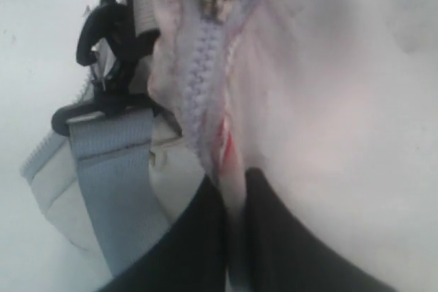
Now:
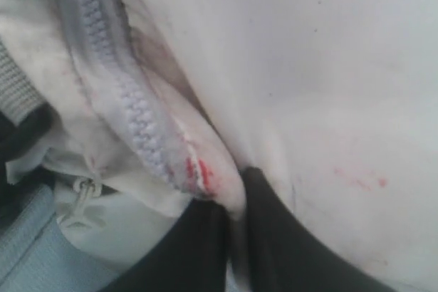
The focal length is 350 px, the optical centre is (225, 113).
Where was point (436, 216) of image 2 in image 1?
out of view
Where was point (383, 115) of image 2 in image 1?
out of view
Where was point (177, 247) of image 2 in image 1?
on the gripper
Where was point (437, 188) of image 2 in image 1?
out of view
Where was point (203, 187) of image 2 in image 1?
moved
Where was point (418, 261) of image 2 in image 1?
out of view
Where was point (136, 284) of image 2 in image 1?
on the gripper
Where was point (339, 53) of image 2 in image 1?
out of view
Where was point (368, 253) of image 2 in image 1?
out of view
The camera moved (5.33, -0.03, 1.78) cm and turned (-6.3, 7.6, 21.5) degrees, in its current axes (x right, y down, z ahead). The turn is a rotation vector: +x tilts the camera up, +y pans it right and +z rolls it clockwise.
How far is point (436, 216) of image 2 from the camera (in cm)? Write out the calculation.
In image 1: out of view, so can't triangulate
Estimated depth ≈ 15.3 cm
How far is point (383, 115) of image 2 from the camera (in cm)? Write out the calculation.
In image 1: out of view, so can't triangulate
Estimated depth ≈ 15.0 cm
